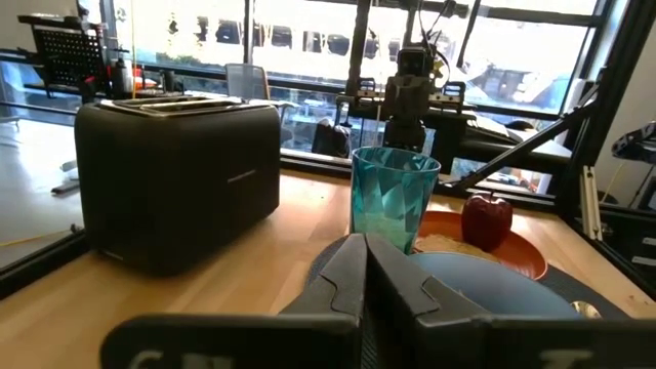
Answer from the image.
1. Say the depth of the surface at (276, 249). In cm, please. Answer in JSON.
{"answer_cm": 45.0}
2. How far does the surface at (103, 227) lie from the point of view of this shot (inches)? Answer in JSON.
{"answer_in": 14.1}
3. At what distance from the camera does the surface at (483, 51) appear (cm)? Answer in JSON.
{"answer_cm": 315.9}
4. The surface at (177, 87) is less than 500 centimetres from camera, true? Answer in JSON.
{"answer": true}
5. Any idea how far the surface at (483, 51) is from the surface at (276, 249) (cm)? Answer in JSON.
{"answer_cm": 341.0}
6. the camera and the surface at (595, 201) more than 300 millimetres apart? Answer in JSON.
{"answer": true}
